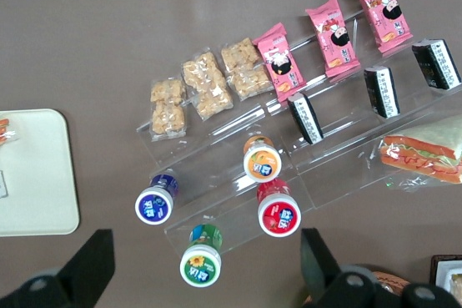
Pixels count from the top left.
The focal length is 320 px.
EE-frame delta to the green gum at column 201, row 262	Left 3.1 centimetres / down 17.0 centimetres / forward 25.6 centimetres.
